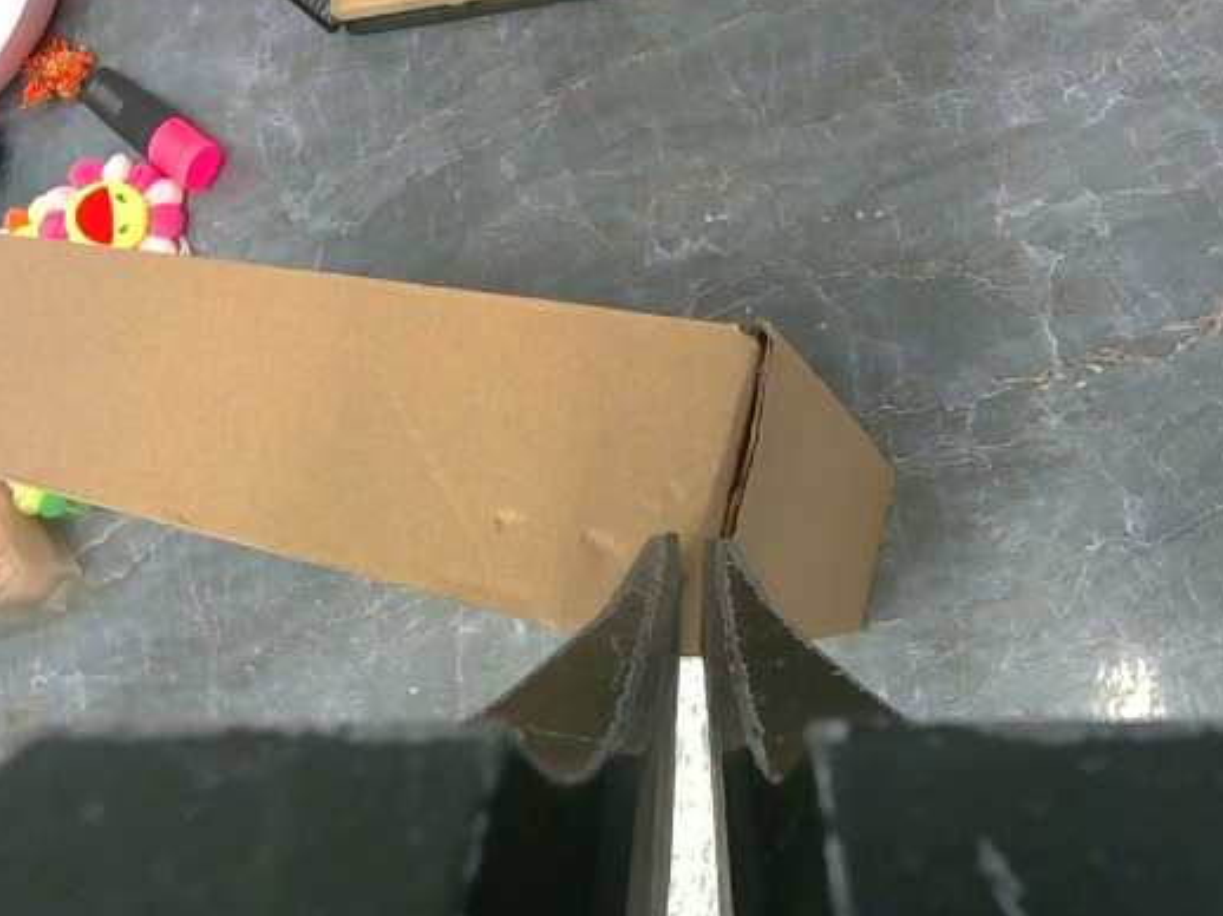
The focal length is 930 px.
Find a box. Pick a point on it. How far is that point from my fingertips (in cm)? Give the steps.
Where the fingertips would meet: at (692, 561), depth ~ 14.9 cm
Box: at (475, 447), depth ~ 17.2 cm
Forward = object depth - fingertip depth = 17.2 - 14.9 = 2.3 cm
Right of the fingertips ~ -4.1 cm
Down from the fingertips ~ -1.8 cm
Distance = sqrt(forward**2 + right**2 + down**2) = sqrt(2.3**2 + (-4.1)**2 + (-1.8)**2) = 5.0 cm
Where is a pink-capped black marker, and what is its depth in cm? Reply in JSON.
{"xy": [138, 116], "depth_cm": 46.4}
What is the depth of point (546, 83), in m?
0.404
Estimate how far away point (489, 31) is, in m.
0.418
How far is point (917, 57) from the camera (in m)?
0.351
